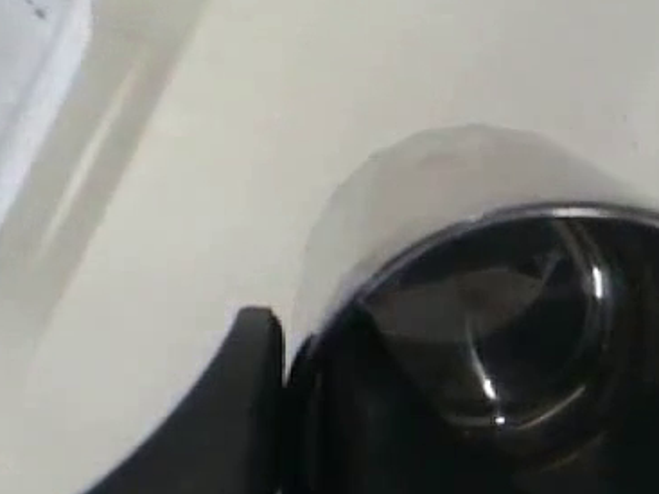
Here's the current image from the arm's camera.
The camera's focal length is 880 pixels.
From the viewpoint of this photo, the point at (264, 153) is 12.2 inches away.
Of the point at (155, 284) and the point at (209, 446), the one farther from the camera is the point at (155, 284).
From the lens, the point at (534, 4) is about 12.6 inches away.
The range from the camera to the point at (622, 8) is 12.8 inches.
The 3D distance between the point at (322, 74) and the point at (622, 8) comes to 4.5 inches.
Going straight from the point at (209, 446) to the point at (264, 153) covers 9.2 inches.
The depth of the point at (550, 47) is 12.7 inches.
